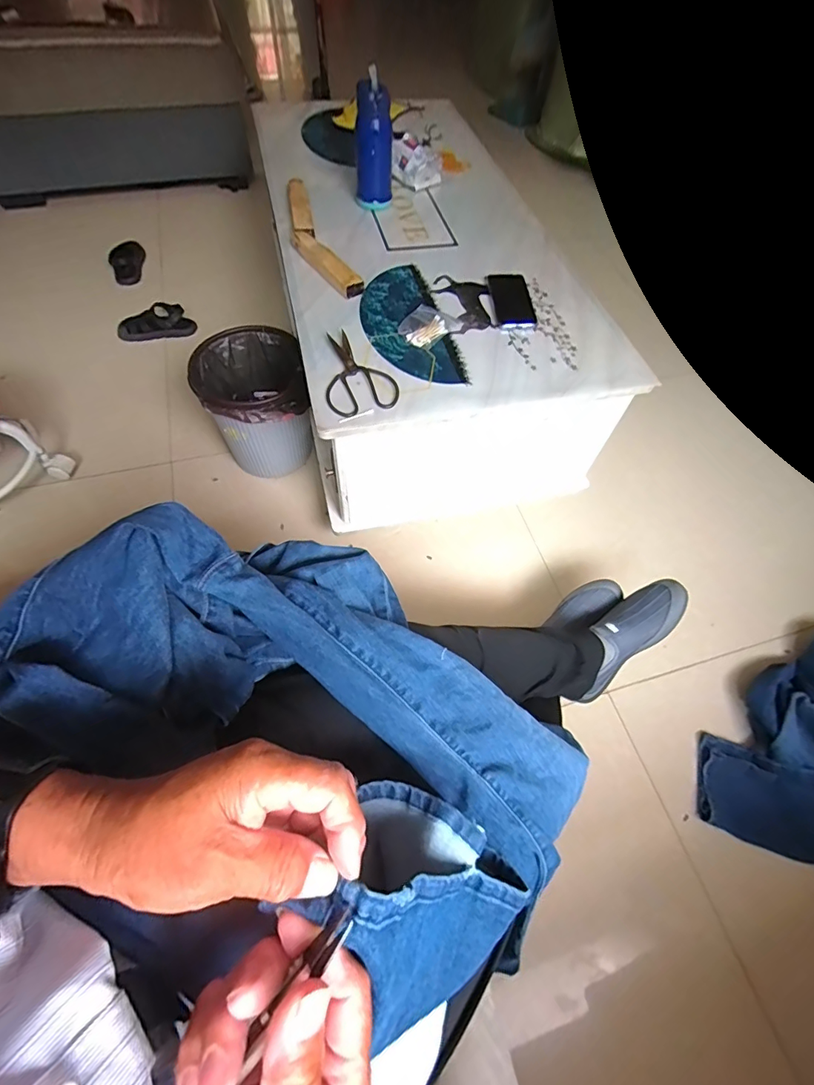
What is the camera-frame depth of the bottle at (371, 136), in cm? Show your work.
Edge pixels: (374, 64), (374, 208)
Physical size parallel to the image plane ≈ 30.7 cm
Apparent size = 208 − 64 = 144 px
Focal length ≈ 450 px
Depth = focal length × physical size / apparent size = 450 × 30.7 / 144 = 95.9 cm
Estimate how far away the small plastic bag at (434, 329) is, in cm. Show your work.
Edge pixels: (417, 306), (459, 330)
Physical size parallel to the image plane ≈ 8.9 cm
Apparent size = √((459 − 417)² + (330 − 306)²) = 48 px
Depth = focal length × physical size / apparent size = 450 × 8.9 / 48 = 83.4 cm
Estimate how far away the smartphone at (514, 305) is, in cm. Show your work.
Edge pixels: (504, 274), (518, 329)
Physical size parallel to the image plane ≈ 11.2 cm
Apparent size = √((518 − 504)² + (329 − 274)²) = 57 px
Depth = focal length × physical size / apparent size = 450 × 11.2 / 57 = 88.4 cm
